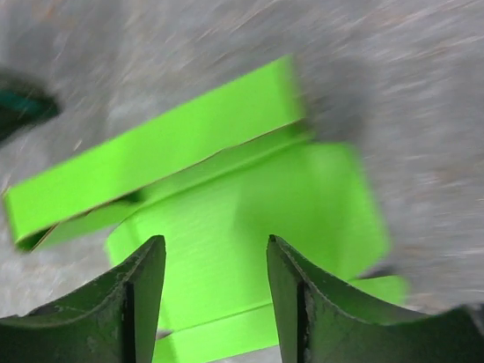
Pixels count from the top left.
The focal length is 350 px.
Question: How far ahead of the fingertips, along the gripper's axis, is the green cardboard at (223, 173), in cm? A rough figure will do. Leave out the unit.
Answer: 6

